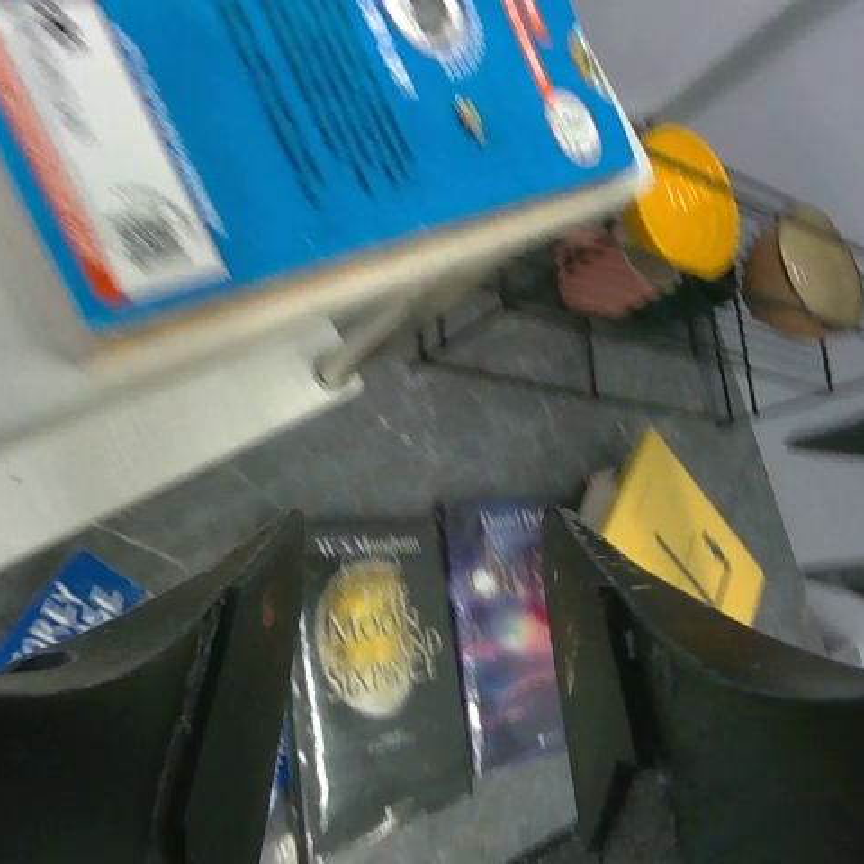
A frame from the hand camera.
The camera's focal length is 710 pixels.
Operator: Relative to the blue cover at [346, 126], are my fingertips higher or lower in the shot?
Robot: lower
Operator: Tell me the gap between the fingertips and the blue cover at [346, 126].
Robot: 4.2in
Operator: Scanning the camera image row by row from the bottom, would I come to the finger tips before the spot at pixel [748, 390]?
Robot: yes
